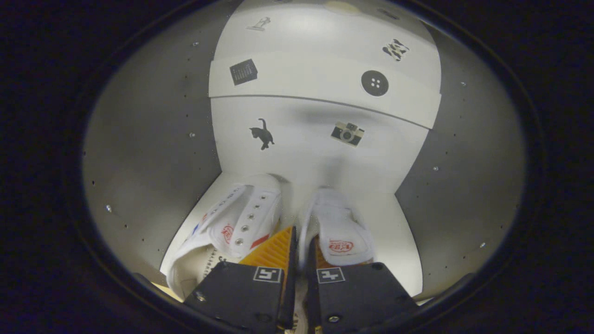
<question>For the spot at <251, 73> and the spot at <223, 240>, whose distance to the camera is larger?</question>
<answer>the spot at <251, 73></answer>
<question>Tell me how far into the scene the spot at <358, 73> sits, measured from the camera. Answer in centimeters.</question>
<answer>approx. 14.0 cm</answer>
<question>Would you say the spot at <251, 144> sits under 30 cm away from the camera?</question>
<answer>yes</answer>
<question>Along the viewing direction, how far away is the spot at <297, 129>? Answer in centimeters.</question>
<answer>approx. 19.7 cm</answer>
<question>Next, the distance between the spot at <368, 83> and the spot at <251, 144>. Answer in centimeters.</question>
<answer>approx. 19.2 cm</answer>
